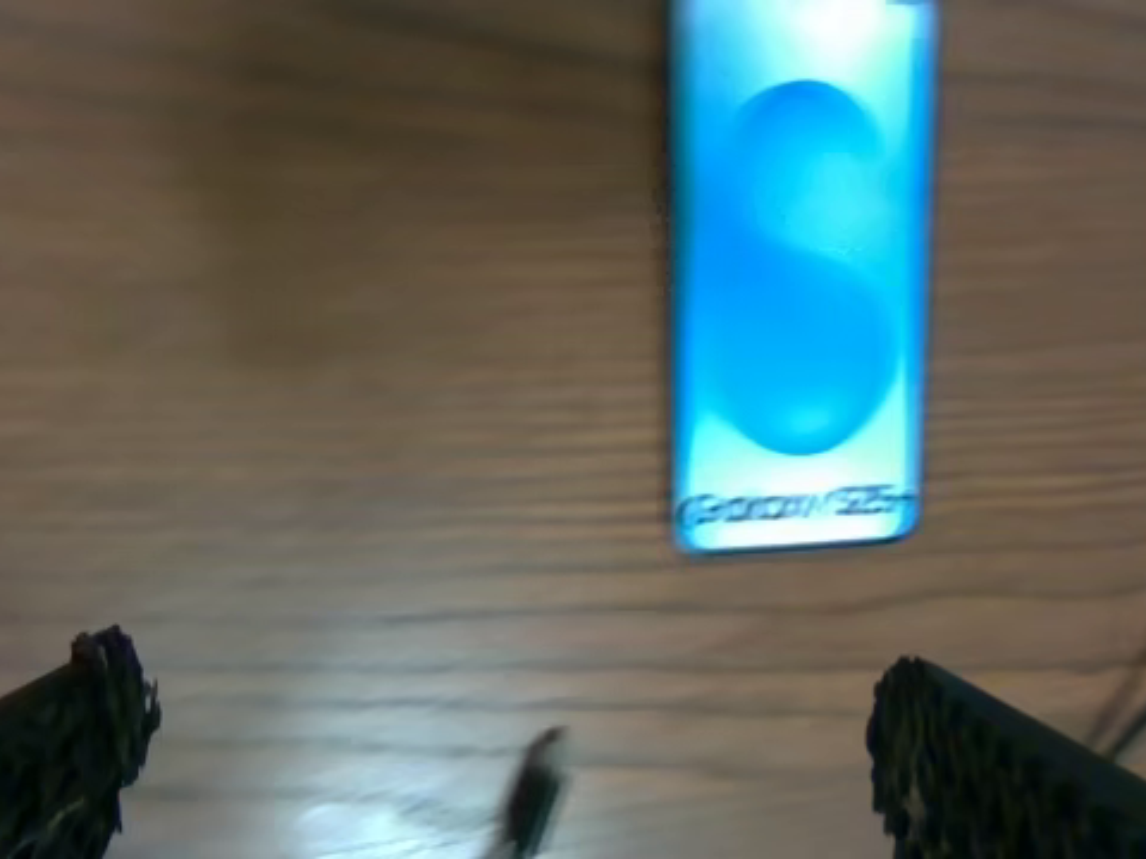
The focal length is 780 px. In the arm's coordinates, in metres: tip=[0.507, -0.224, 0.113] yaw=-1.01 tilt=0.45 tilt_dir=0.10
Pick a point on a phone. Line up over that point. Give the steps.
Phone: at (803, 72)
Spot straight below the gripper: (413, 532)
Offset right in the image ≈ 0.101 m
Offset up in the image ≈ 0.123 m
Image right, in the arm's axes = (cos(yaw), sin(yaw)) = (cos(-1.01), sin(-1.01)) = (0.532, -0.847)
Image up, in the arm's axes = (-sin(yaw), cos(yaw)) = (0.847, 0.532)
Move = offset right × image right + offset up × image up = 0.101 × (0.532, -0.847) + 0.123 × (0.847, 0.532) = (0.158, -0.020) m
Goal = tip + move = (0.507, -0.224) + (0.158, -0.020) = (0.665, -0.244) m
Distance to move = √(0.158² + (-0.020)²) = 0.159 m
Lined up already (within 0.02 m)? 0.159 ≥ 0.02, so no
